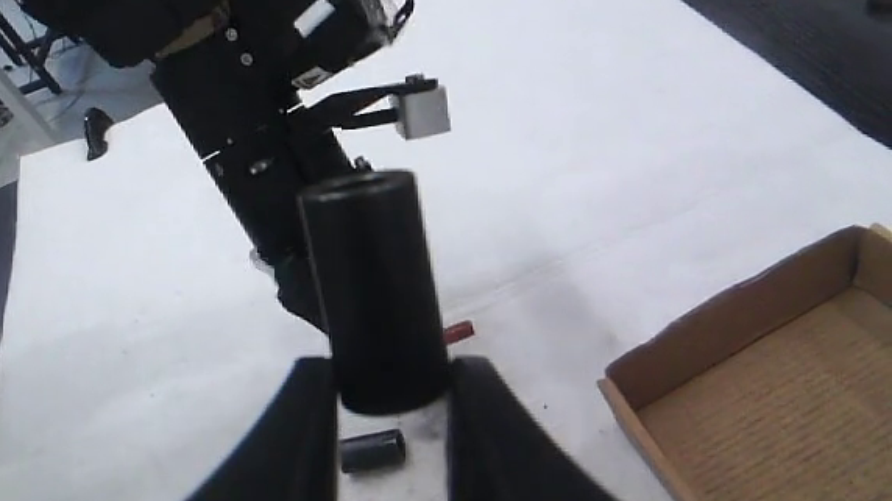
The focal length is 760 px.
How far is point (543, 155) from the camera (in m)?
0.532
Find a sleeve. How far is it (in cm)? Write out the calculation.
Pixel: (373, 291)
Edge pixels: (354, 173), (397, 413)
Apparent size = sqrt((397 - 354)^2 + (413 - 173)^2) = 244 px
Physical size ≈ 3.6 cm
Depth = focal length * physical size / apparent size = 760 * 3.6 / 244 = 11.2 cm
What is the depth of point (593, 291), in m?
0.439
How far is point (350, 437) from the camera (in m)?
0.413
